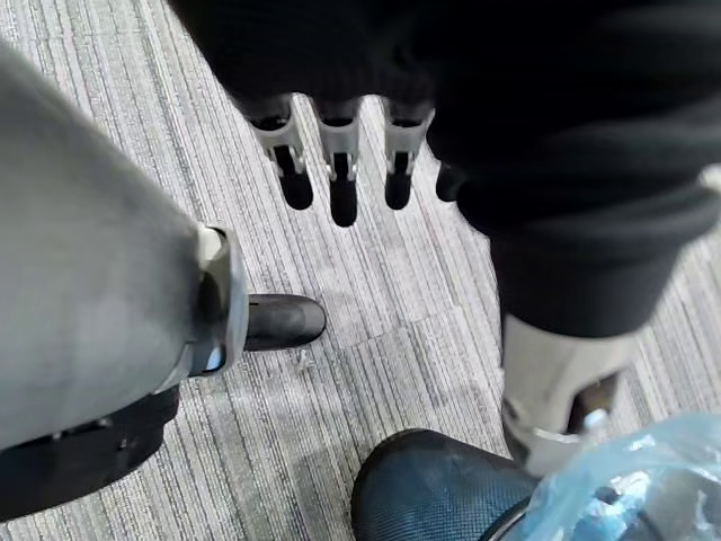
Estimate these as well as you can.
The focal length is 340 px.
1. In this picture, how far from the camera is pixel (119, 116)?
426 millimeters, roughly.
2. Guess how far the small bin at (433, 497) is from the lens.
Looks like 315 millimeters.
3. I'd like the distance from the camera to pixel (186, 167).
Maybe 437 millimeters.
4. I want to know how far pixel (172, 156) is from the camera.
Pixel (172, 156) sits about 435 millimeters away.
